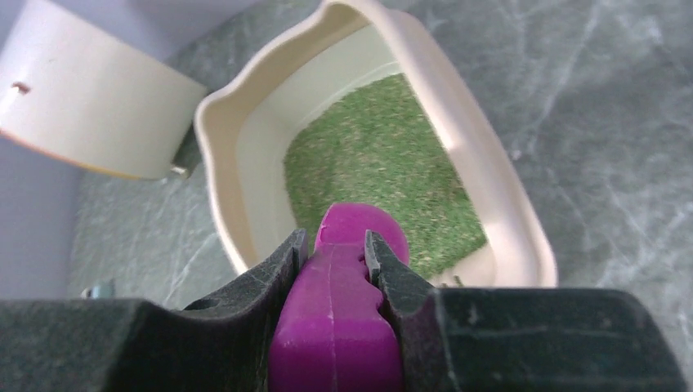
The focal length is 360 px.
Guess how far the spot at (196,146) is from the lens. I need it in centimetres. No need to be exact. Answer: Close to 62 centimetres.
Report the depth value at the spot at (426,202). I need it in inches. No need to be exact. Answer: Around 15 inches.
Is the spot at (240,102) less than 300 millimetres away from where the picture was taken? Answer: Nope.
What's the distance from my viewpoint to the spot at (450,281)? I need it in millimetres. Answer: Somewhere near 290 millimetres.
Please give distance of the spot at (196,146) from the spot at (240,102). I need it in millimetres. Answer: Roughly 261 millimetres in a straight line.
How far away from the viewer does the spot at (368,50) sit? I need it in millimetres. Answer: The camera is 415 millimetres from the spot at (368,50).
